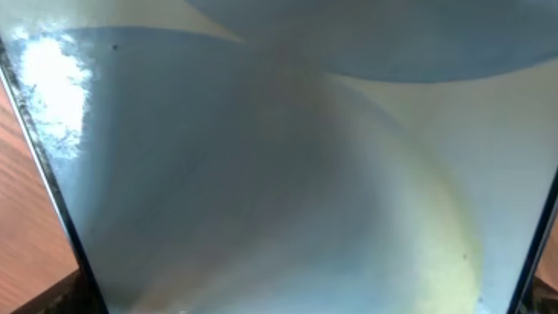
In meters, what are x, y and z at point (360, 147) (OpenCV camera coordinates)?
(0.011, -0.001, 0.068)

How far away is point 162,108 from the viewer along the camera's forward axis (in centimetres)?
6.7

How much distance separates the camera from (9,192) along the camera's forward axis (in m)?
0.284

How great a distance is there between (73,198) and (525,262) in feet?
0.234

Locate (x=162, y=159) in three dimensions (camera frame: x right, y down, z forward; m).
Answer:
(-0.016, 0.000, 0.072)

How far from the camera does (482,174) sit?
6.9 cm

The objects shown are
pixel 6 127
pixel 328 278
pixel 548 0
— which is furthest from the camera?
pixel 6 127

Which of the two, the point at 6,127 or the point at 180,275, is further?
the point at 6,127

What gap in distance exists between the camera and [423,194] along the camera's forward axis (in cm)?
7.2

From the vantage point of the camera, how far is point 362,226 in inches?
3.00

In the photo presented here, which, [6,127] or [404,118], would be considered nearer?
[404,118]

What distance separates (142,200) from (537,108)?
58 millimetres

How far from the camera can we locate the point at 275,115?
0.066 metres

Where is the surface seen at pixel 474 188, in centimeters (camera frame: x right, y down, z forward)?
(2.8, 0.5, 7.0)

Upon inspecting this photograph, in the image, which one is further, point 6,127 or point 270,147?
point 6,127

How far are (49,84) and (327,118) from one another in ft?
0.120

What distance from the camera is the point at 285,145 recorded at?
0.226 ft

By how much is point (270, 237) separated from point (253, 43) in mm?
33

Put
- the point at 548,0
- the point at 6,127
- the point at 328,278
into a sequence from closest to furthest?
the point at 548,0, the point at 328,278, the point at 6,127

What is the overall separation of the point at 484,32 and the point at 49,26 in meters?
0.053

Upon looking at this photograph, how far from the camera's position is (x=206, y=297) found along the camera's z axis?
9.0 centimetres

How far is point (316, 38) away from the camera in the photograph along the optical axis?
59 millimetres
